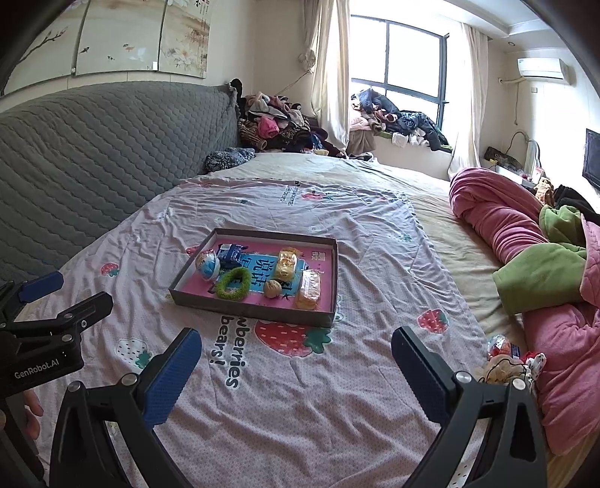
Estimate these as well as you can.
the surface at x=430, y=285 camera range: 18 inches
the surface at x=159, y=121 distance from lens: 31 inches
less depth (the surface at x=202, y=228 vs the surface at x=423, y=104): the surface at x=202, y=228
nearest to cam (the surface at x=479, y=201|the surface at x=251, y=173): the surface at x=479, y=201
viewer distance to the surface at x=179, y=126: 37 inches
